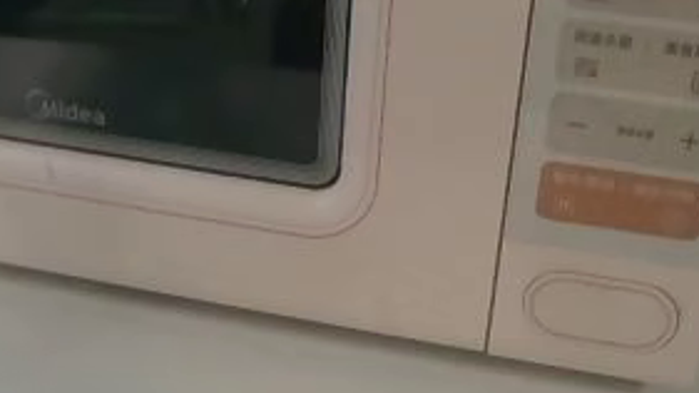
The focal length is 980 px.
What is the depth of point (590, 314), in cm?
37.1
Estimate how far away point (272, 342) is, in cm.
40.4
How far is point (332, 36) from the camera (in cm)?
35.8
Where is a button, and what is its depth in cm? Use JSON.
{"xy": [570, 304], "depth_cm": 37.1}
